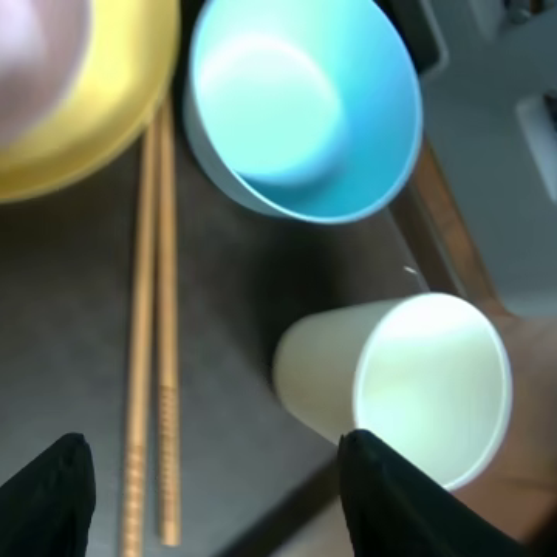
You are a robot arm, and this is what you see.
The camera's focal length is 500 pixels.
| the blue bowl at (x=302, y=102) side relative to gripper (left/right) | right |
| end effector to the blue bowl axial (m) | 0.21 |
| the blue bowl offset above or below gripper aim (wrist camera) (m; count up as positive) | 0.04 |
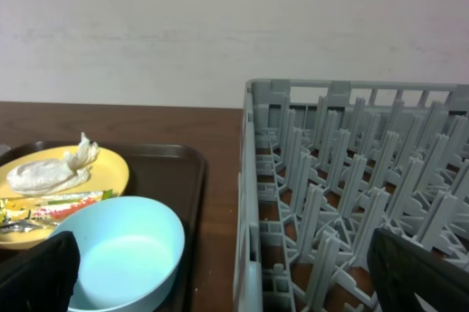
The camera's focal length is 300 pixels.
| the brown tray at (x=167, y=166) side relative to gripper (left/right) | left |
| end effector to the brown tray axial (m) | 0.30 |
